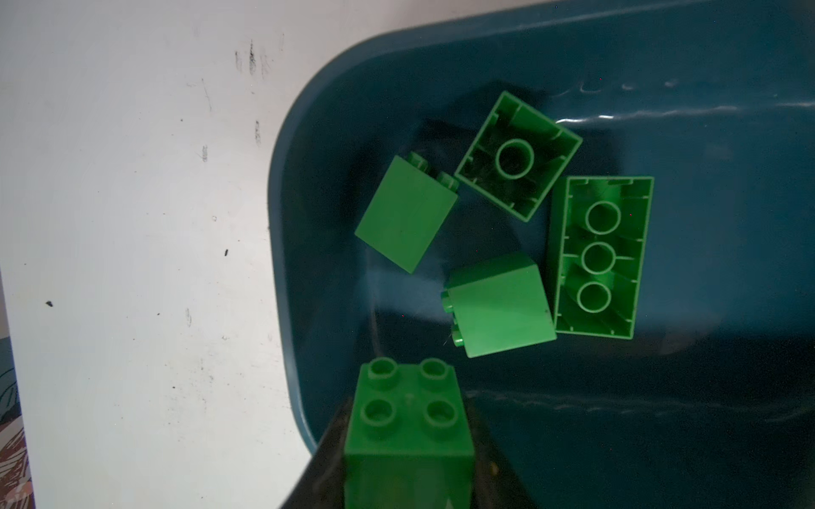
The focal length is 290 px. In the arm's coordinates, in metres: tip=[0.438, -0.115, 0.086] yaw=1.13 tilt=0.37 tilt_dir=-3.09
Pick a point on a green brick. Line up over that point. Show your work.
Green brick: at (408, 442)
Spot straight below the gripper: (403, 413)
Offset right in the image ≈ 0.007 m
Offset up in the image ≈ 0.012 m (measured in the arm's xy plane; from this camera angle, the point appears below the landing spot)
Image right, in the arm's axes = (cos(yaw), sin(yaw)) = (cos(1.13), sin(1.13)) = (0.427, 0.904)
Image up, in the arm's axes = (-sin(yaw), cos(yaw)) = (-0.904, 0.427)
Move = offset right × image right + offset up × image up = 0.007 × (0.427, 0.904) + 0.012 × (-0.904, 0.427) = (-0.008, 0.011) m
Goal = tip + move = (0.438, -0.115) + (-0.008, 0.011) = (0.430, -0.104) m
Distance to move = √((-0.008)² + 0.011²) = 0.014 m
Lined up already (within 0.02 m)? 0.014 < 0.02, so yes
